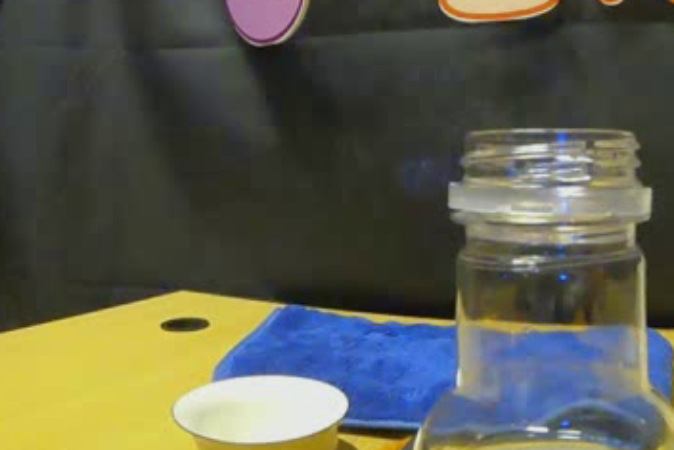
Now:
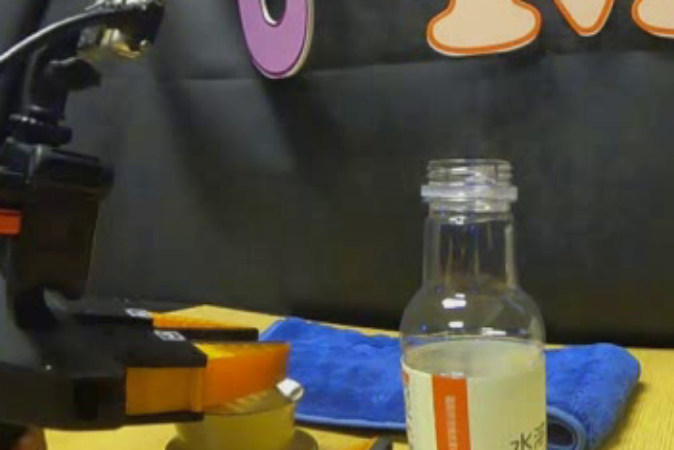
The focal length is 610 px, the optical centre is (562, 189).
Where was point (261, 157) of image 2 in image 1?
[244, 130]
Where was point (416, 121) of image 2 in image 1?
[421, 91]
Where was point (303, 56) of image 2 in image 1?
[297, 21]
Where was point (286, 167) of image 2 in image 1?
[273, 141]
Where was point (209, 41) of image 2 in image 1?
[187, 7]
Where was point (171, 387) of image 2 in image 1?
moved
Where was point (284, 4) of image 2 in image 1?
out of view
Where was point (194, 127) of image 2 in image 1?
[172, 99]
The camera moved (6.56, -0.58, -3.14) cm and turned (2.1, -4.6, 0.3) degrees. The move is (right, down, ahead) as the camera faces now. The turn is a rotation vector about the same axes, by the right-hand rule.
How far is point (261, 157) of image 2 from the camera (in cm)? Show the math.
In image 1: (244, 130)
Lens distortion: too large to triangulate
Depth ≈ 73.7 cm
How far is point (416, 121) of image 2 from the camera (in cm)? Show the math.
In image 1: (421, 91)
Lens distortion: too large to triangulate
Depth ≈ 67.4 cm
